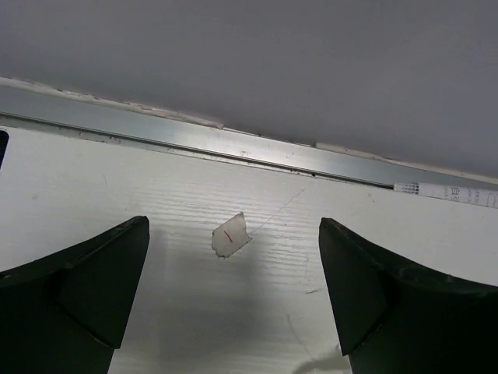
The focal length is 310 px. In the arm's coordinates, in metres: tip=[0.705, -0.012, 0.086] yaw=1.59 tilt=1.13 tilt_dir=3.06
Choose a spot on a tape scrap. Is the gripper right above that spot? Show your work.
Tape scrap: pixel (230, 235)
Spot straight below the gripper: (218, 235)
Offset right in the image ≈ 0.009 m
Offset up in the image ≈ 0.000 m
Image right, in the arm's axes = (cos(yaw), sin(yaw)) = (cos(1.59), sin(1.59)) = (-0.019, 1.000)
Image up, in the arm's axes = (-sin(yaw), cos(yaw)) = (-1.000, -0.019)
Move = offset right * image right + offset up * image up = 0.009 * (-0.019, 1.000) + 0.000 * (-1.000, -0.019) = (0.000, 0.009) m
New position = tip + move = (0.705, -0.012) + (0.000, 0.009) = (0.705, -0.003) m
Distance to move = sqrt(0.000^2 + 0.009^2) = 0.009 m
Lined up (within 0.02 m)? 0.009 < 0.02, so yes
